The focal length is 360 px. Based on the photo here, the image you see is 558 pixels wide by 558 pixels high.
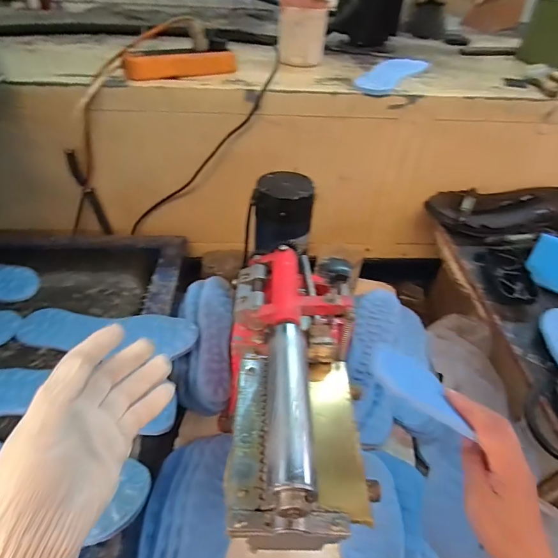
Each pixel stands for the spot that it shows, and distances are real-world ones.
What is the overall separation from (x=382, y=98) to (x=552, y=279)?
381 mm

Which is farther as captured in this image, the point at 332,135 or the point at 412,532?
the point at 332,135

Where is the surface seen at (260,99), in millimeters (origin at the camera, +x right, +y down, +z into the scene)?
(-29, -291, 581)

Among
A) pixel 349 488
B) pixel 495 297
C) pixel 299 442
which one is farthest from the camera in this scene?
pixel 495 297

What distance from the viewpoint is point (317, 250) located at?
723 millimetres

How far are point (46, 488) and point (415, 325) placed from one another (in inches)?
22.67

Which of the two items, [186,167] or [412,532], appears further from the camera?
[186,167]

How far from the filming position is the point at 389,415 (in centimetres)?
53.7

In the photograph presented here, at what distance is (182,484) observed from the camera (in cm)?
43.4

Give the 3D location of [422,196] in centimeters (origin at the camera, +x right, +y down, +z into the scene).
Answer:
(27.8, -16.1, 69.7)

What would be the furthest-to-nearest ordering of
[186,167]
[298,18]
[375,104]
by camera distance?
1. [186,167]
2. [298,18]
3. [375,104]

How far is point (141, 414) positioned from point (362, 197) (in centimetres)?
56.9

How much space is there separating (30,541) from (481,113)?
0.77 metres

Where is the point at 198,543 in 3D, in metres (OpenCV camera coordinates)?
(-0.091, 0.299, 0.405)

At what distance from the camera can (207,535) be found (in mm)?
414

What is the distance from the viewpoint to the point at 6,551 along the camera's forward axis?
195 mm

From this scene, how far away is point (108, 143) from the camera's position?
0.64 m

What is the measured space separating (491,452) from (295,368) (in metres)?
0.19

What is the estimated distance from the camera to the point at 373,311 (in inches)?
25.02

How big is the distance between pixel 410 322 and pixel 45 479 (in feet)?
1.86

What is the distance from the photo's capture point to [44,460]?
0.21 m

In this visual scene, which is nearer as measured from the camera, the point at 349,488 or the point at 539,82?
the point at 349,488

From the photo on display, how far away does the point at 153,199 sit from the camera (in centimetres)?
75.5
